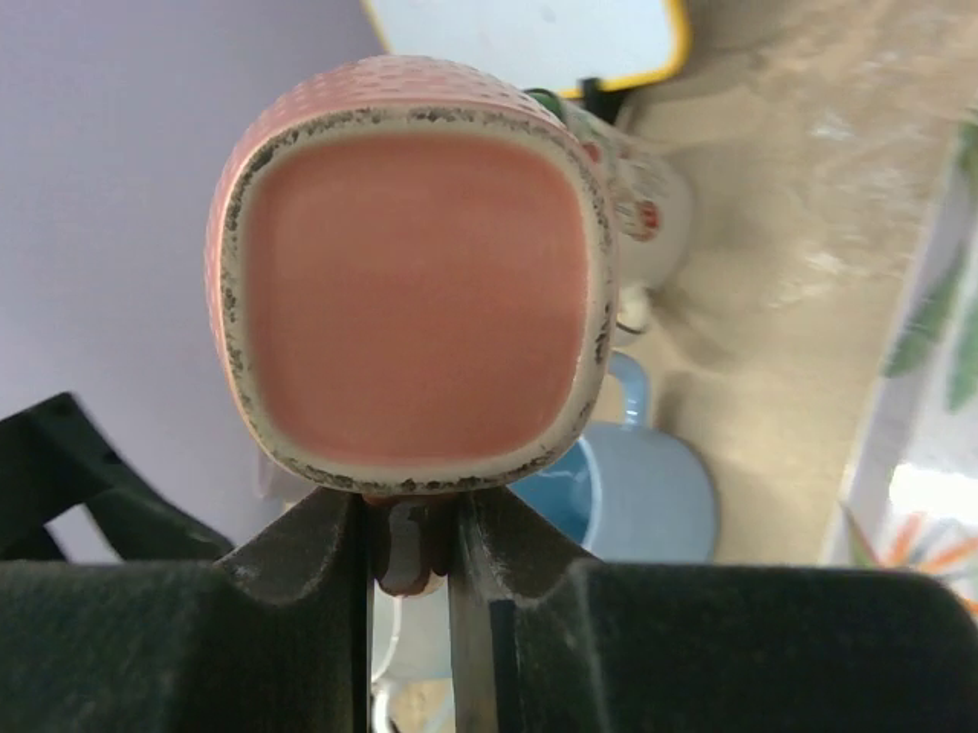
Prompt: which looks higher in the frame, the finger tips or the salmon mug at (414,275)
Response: The salmon mug at (414,275).

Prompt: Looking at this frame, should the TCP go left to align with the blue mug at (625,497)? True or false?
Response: False.

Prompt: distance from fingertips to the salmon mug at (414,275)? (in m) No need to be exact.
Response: 0.07 metres.

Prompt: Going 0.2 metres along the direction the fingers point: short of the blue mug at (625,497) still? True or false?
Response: False.

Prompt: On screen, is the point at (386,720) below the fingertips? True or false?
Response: True.

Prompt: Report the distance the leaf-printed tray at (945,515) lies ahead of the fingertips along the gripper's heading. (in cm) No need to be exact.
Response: 4 centimetres.

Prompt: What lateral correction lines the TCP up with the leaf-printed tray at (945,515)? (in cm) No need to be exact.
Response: 21 centimetres to the right.

